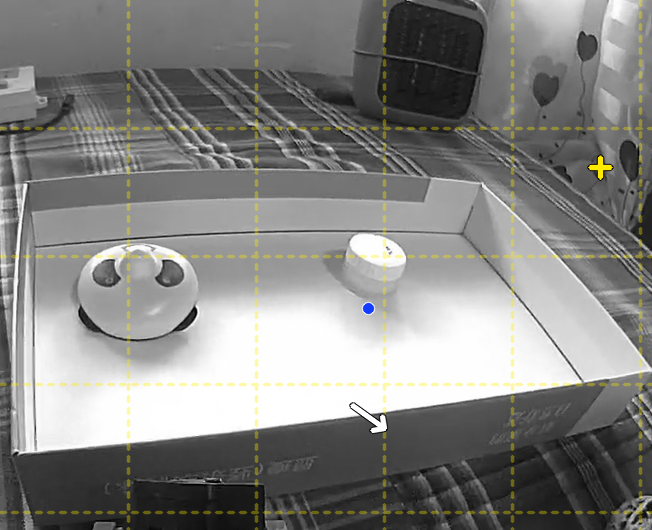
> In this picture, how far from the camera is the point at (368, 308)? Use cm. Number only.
24.7
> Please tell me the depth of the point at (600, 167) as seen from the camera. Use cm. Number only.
74.4
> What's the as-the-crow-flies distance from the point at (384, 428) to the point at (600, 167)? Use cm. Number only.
73.7
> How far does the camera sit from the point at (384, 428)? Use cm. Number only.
15.3
